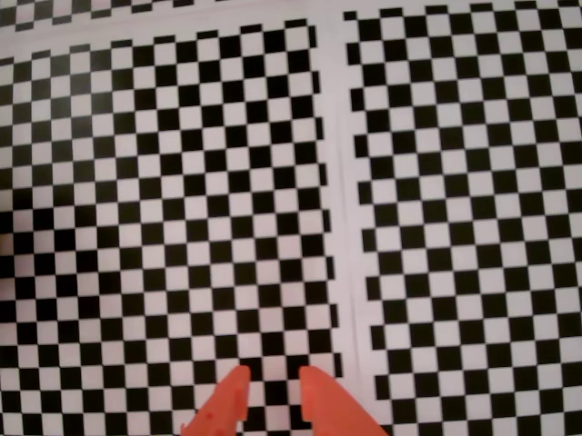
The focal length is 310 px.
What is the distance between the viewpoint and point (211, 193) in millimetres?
100

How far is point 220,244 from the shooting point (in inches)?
3.91

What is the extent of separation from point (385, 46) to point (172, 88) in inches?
2.68

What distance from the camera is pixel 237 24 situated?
0.329ft

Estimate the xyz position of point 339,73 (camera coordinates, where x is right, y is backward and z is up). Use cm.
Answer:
(1.6, -9.8, 4.6)

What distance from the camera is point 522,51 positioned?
96 millimetres

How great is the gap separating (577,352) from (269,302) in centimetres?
9.6

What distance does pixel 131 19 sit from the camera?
0.102m

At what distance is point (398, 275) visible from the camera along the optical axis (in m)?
0.097

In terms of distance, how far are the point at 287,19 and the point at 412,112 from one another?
4.9cm

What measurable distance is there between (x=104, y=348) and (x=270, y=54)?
0.107 metres

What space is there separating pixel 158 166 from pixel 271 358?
0.230 ft

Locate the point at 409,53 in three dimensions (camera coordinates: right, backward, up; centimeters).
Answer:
(3.7, -9.8, 5.2)

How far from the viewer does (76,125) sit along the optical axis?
4.05 inches

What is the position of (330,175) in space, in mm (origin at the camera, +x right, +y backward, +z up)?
(13, -98, 15)

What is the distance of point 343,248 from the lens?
0.098 m

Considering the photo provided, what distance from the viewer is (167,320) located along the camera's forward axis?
3.93 inches

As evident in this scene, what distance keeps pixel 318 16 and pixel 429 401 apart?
0.124 metres
